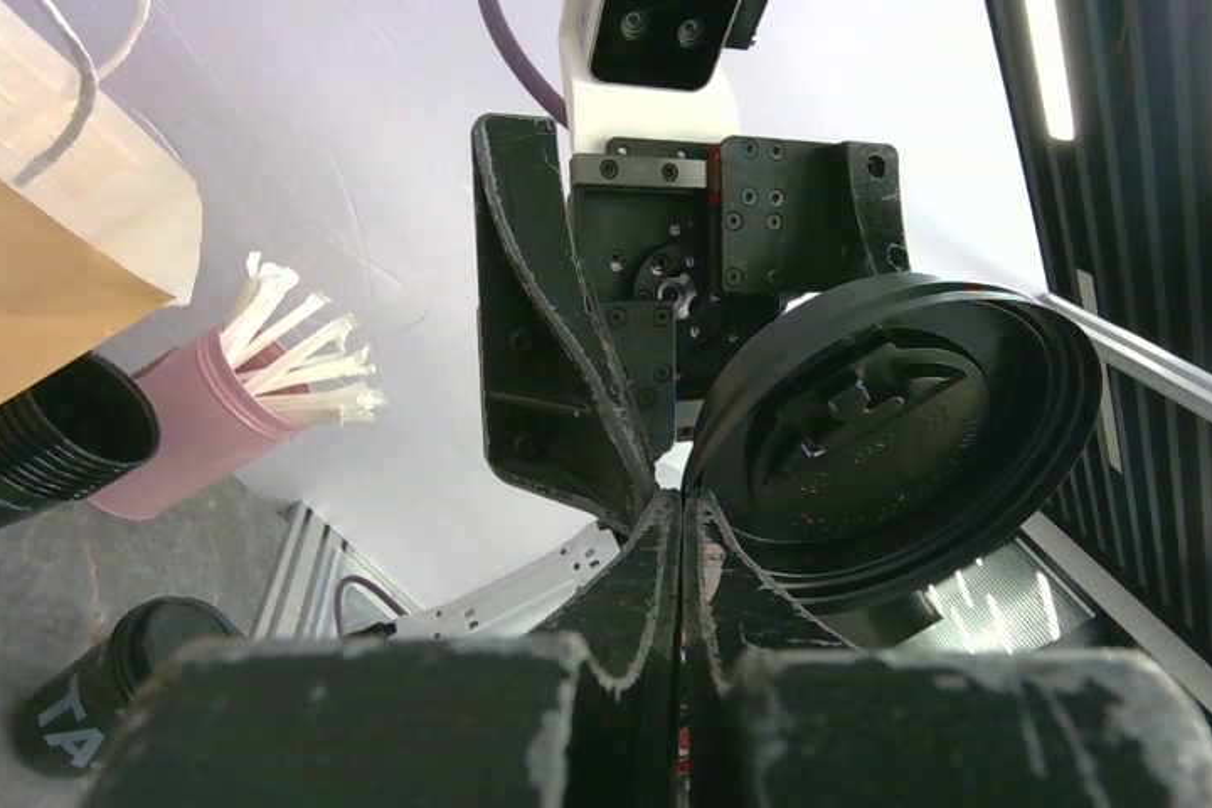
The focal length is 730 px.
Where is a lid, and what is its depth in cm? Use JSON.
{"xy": [896, 425], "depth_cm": 15.2}
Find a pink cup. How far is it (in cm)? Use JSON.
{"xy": [221, 428], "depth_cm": 57.1}
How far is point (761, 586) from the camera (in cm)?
9.2
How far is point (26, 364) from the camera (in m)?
0.328
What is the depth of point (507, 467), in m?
0.208
